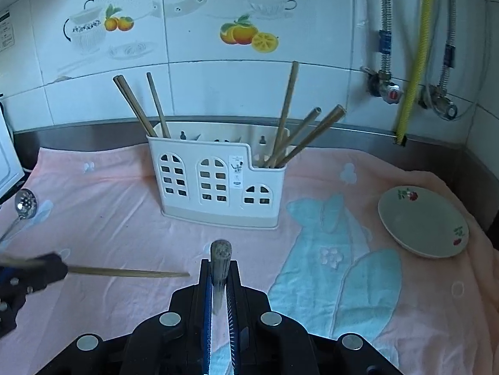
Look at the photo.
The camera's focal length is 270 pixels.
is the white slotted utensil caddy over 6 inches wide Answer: yes
